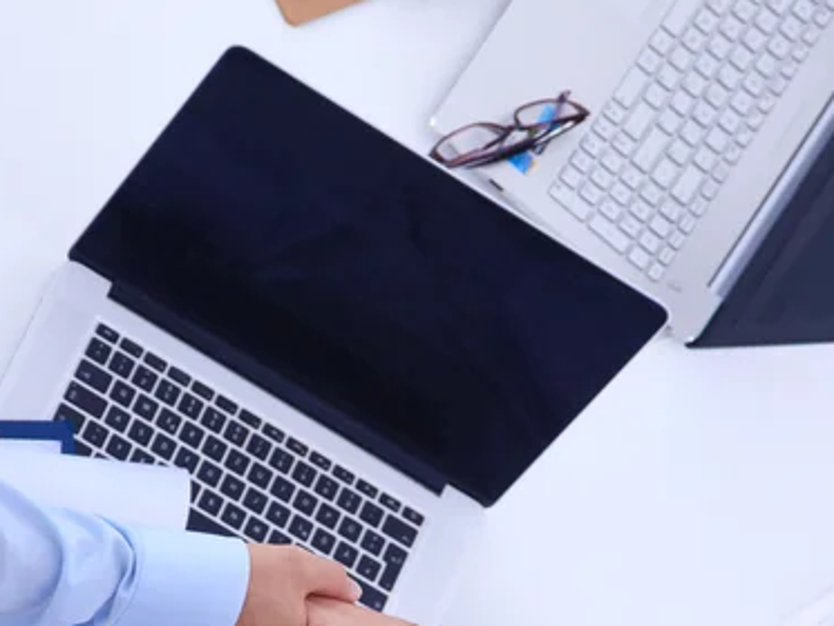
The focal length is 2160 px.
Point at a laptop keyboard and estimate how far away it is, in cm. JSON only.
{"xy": [235, 463], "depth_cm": 156.9}
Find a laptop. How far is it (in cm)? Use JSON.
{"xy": [320, 358], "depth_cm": 153.4}
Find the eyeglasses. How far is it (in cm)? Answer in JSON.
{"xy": [513, 135], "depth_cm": 162.7}
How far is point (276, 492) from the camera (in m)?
1.57
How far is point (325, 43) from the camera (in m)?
1.64
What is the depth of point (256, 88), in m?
1.35
